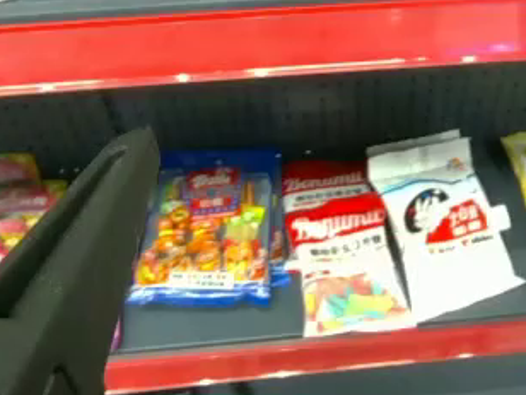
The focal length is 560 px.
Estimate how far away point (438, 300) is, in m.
0.651
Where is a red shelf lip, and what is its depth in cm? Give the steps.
Pixel: (255, 43)
Edge pixels: (377, 3), (381, 69)
Size in the image = √((381 − 377)² + (69 − 3)²) = 66 px
Actual size ≈ 3.9 cm
Depth = focal length × actual size ÷ size in the image = 560 × 3.9 ÷ 66 = 33.1 cm
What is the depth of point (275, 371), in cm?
62.7
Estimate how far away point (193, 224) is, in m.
0.695
